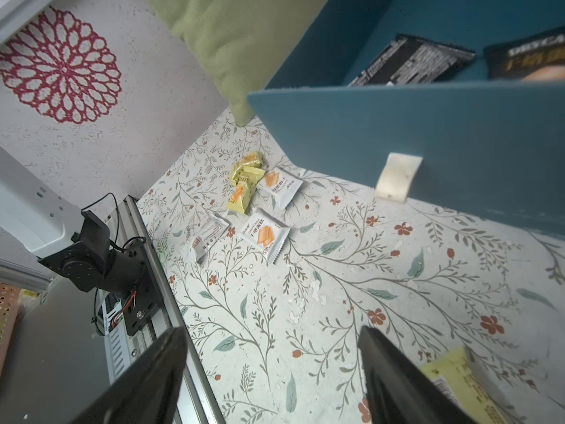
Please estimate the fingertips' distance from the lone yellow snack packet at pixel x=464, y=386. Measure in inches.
7.2 inches
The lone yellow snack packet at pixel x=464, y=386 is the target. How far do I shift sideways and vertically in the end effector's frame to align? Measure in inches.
5.7 inches right, 4.1 inches down
